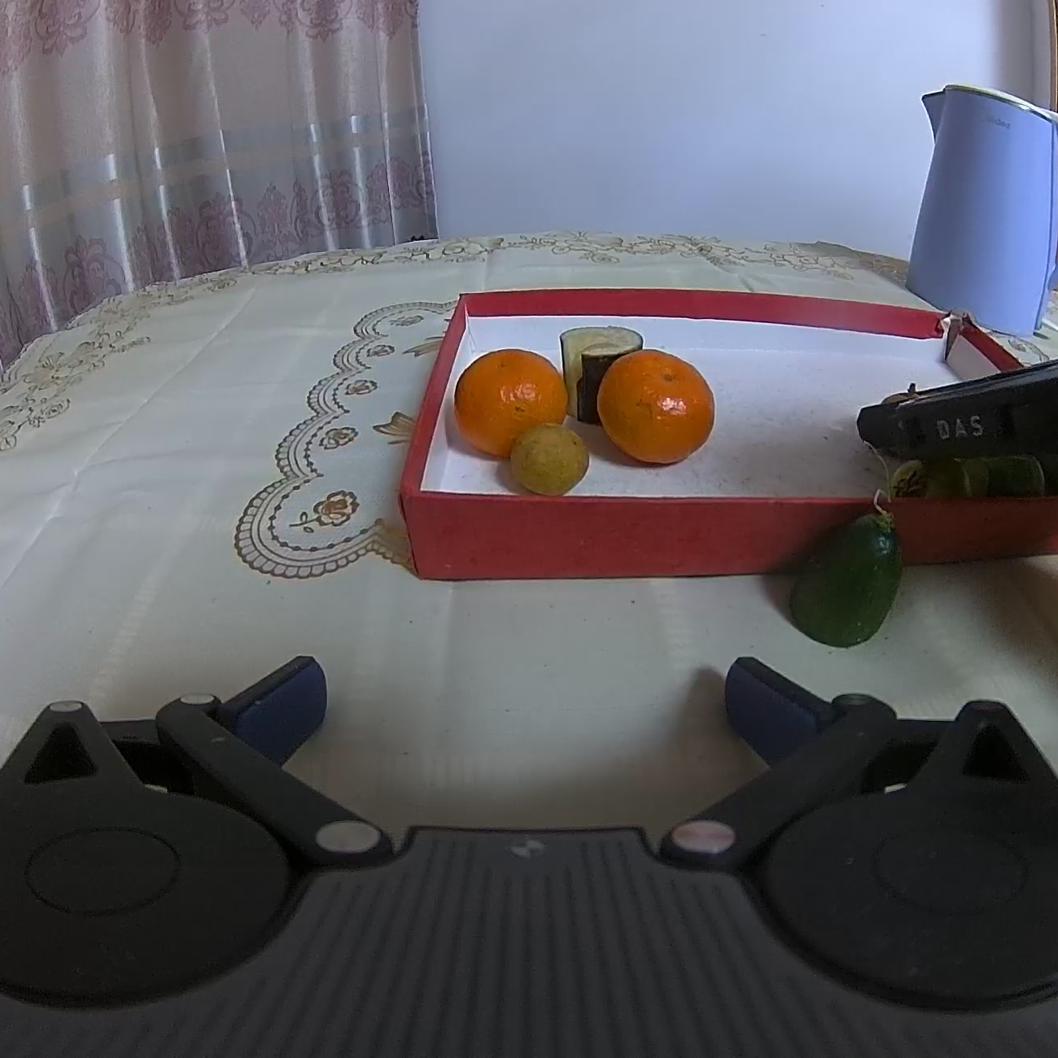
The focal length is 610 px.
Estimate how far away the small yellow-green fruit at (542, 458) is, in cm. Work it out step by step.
Actual span ≈ 2.8 cm
Endpoints: (510, 455), (588, 464)
Span in pixels = sqrt((588 - 510)^2 + (464 - 455)^2) = 79 px
Distance = focal length * actual span / span in pixels = 610 * 2.8 / 79 = 21.6 cm
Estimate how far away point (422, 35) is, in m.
0.971
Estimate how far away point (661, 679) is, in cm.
15.8
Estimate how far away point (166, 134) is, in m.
0.663
